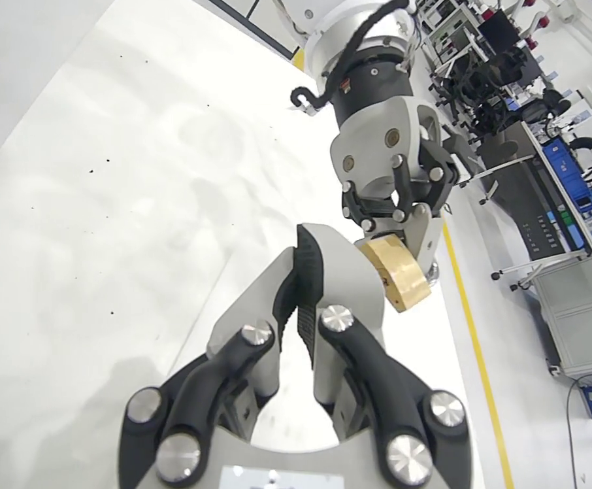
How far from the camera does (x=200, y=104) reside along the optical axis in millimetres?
398

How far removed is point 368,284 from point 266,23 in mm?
2376

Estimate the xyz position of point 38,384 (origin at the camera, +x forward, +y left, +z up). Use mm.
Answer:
(187, 170, -93)

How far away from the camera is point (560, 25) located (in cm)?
494.0

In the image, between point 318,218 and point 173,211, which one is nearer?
point 173,211

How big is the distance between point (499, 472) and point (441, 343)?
5.491 feet

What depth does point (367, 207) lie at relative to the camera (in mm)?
241

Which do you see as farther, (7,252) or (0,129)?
(0,129)

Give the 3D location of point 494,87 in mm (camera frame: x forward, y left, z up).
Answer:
(3767, -2423, 1897)

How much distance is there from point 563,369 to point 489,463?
1.481 metres

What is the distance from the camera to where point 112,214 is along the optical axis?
26.8cm

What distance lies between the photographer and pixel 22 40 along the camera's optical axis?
3.518 feet

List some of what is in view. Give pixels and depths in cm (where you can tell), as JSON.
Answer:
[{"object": "padlock", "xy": [402, 278]}, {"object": "tabletop", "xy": [93, 177], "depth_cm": 27.3}]

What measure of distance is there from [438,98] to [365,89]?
4629 mm

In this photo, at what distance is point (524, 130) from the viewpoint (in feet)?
10.193

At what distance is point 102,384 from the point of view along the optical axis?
0.678ft

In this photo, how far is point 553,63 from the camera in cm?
512.5

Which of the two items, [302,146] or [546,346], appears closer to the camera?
[302,146]
